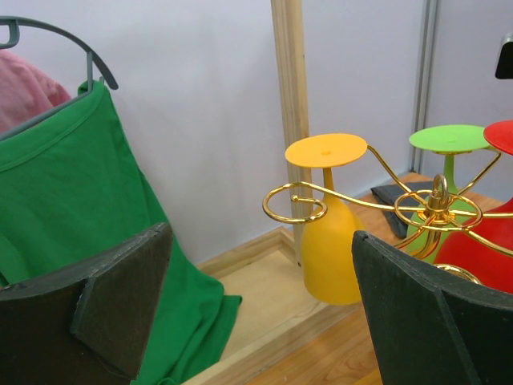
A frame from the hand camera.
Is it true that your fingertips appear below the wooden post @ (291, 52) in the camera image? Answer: yes
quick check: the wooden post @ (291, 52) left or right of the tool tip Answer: right
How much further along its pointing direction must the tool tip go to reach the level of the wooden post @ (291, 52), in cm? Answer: 33.2
